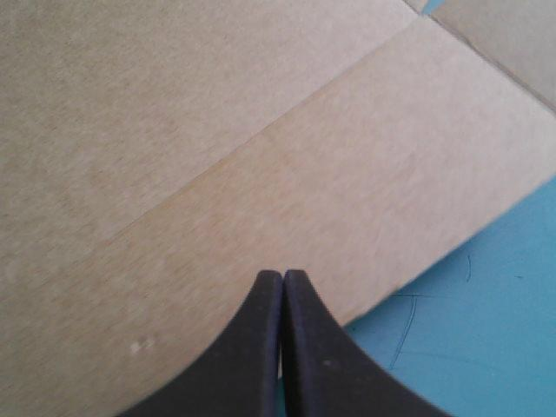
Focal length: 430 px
the flat board seen at (217,131) sideways correction	left: 0.039 meters
remaining stroke from the gripper tips to the flat board seen at (217,131)	0.158 meters
Up/down to aim the gripper at the flat board seen at (217,131) (camera frame)	up
